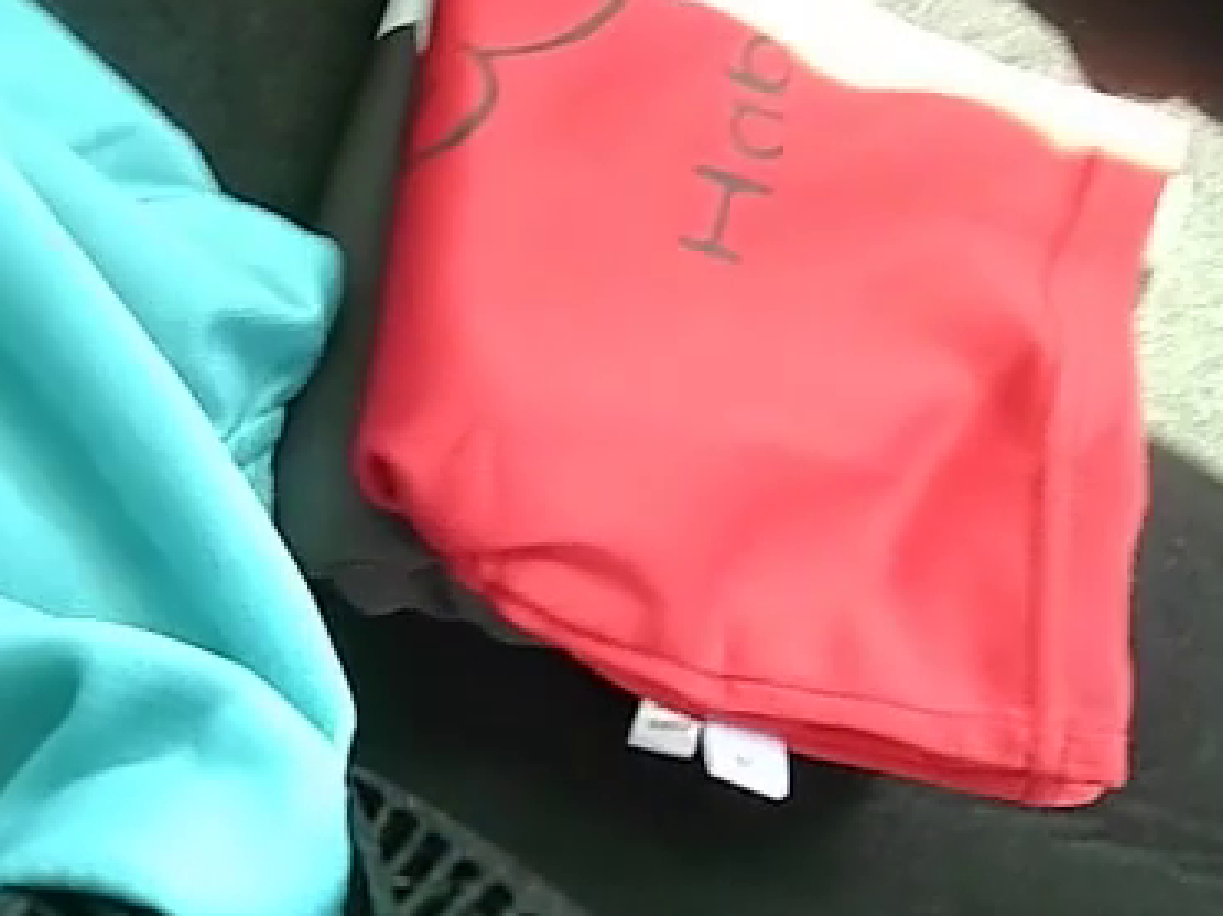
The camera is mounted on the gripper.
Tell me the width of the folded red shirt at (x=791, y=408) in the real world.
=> 0.168 m.
